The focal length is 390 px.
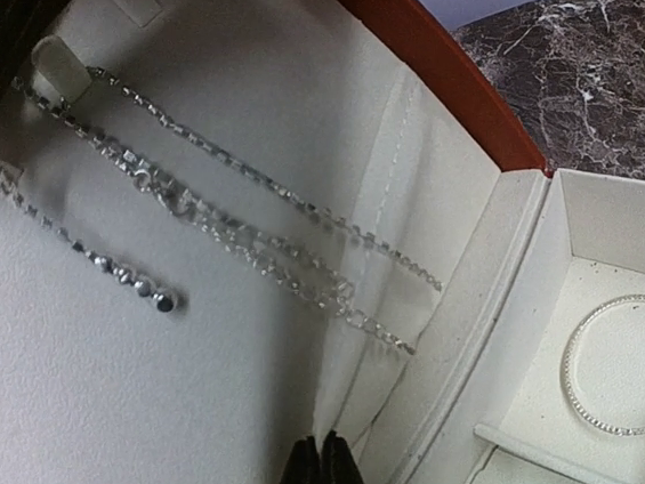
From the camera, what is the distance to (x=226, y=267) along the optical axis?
82 mm

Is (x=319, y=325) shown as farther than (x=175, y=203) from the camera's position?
Yes

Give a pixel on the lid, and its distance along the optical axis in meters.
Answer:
[117, 404], 0.066 meters

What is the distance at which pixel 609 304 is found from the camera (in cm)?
12.5

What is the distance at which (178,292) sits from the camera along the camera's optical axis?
0.247 ft

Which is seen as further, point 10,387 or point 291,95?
point 291,95

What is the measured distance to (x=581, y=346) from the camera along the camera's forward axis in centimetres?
12.7

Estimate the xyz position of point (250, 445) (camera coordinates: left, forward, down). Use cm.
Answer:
(1.7, 8.4, 4.9)

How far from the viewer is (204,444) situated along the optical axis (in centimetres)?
7.7

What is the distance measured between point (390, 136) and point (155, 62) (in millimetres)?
70

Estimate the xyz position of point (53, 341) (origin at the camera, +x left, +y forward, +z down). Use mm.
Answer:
(50, 59, 18)

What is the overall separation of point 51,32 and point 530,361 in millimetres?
182

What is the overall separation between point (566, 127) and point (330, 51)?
169 millimetres

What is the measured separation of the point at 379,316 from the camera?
108mm

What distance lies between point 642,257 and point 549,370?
0.06 metres

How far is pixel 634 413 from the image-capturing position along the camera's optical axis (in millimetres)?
99

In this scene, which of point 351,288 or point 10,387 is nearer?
point 10,387

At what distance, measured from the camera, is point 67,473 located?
0.06m
